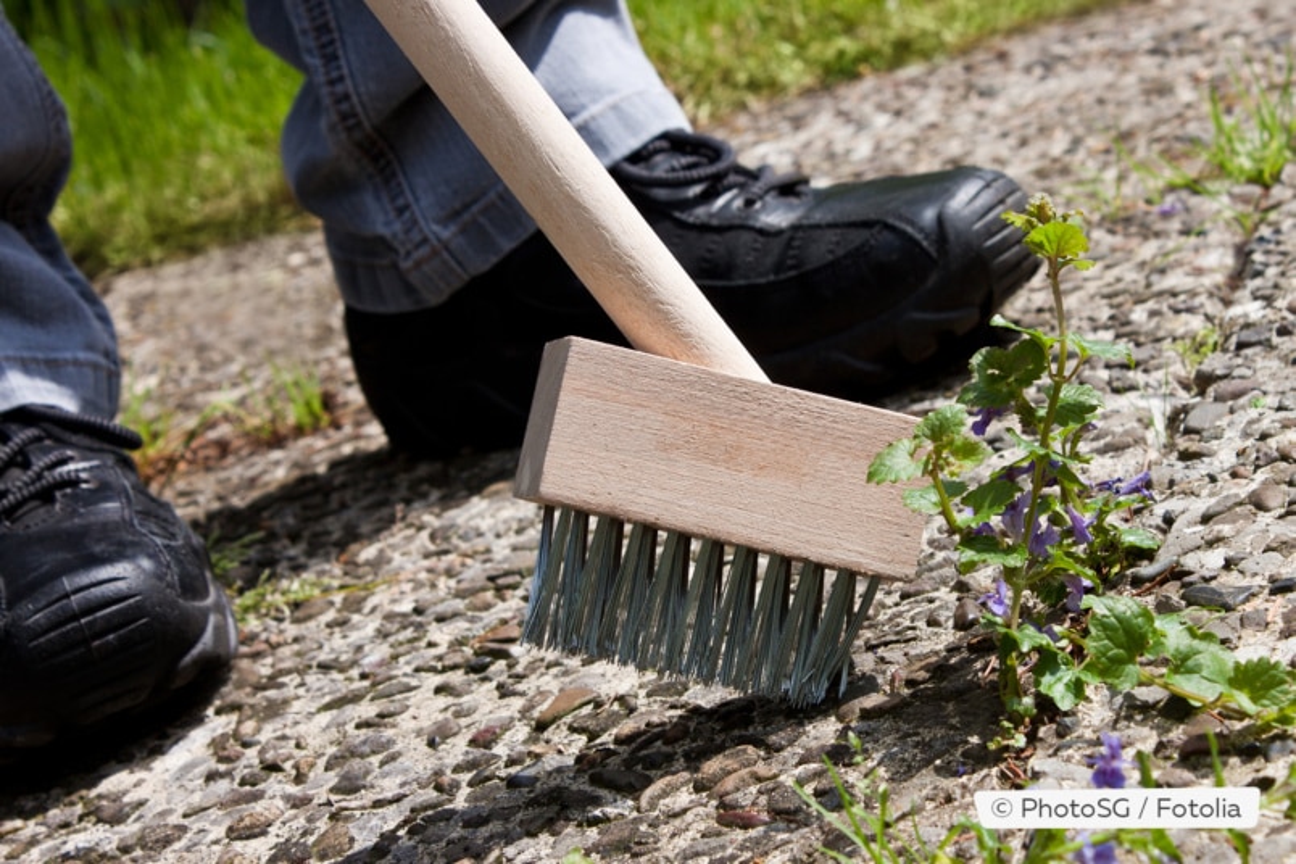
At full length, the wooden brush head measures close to 14.6 cm.
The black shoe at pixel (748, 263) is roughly 12.3 cm across.
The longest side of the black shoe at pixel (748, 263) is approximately 31.5 cm.
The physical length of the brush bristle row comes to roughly 12.0 cm.
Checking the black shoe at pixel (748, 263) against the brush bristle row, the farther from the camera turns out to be the black shoe.
